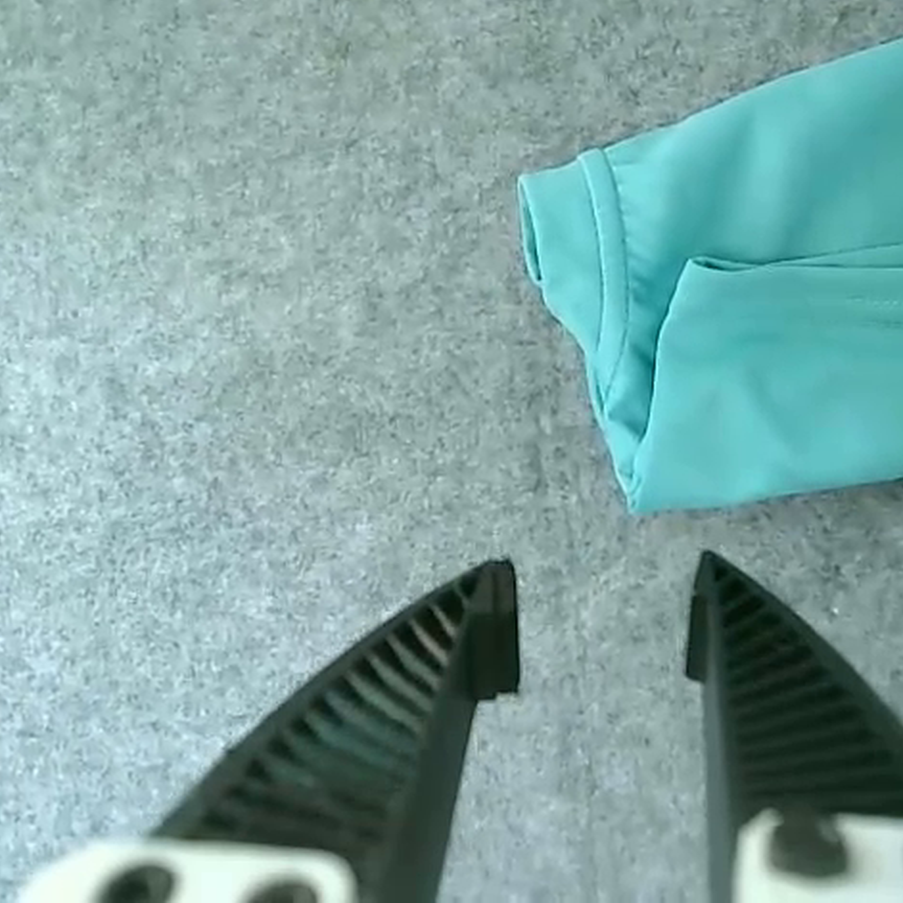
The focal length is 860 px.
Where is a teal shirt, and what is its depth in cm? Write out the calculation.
Pixel: (879, 311)
Endpoints: (845, 59), (897, 475)
Size in the image = sqrt((897 - 845)^2 + (475 - 59)^2) = 419 px
Physical size ≈ 12.3 cm
Depth = focal length * physical size / size in the image = 860 * 12.3 / 419 = 25.2 cm
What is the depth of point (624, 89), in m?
0.291
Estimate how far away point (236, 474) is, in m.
0.316
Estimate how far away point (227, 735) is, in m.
0.310
